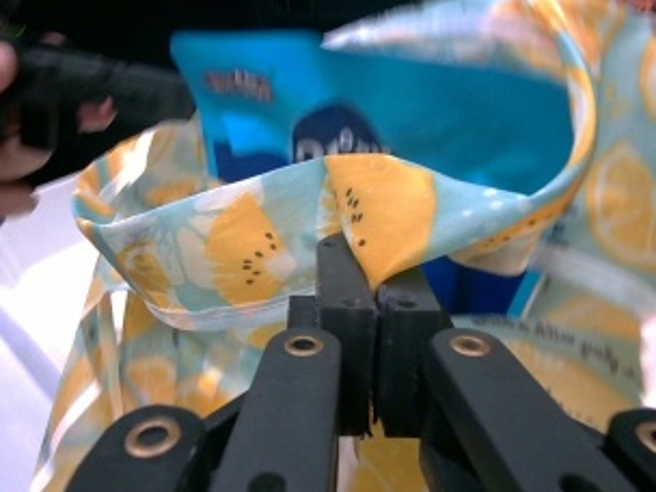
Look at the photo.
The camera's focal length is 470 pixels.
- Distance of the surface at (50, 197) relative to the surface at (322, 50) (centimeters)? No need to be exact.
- About 45 centimeters.
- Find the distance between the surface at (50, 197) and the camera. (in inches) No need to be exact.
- About 20 inches.
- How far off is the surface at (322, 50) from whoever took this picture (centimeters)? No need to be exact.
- About 17 centimeters.
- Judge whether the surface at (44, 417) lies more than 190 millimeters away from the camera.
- Yes.
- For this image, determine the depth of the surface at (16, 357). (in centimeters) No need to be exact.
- About 40 centimeters.
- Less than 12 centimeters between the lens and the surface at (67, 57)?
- No.
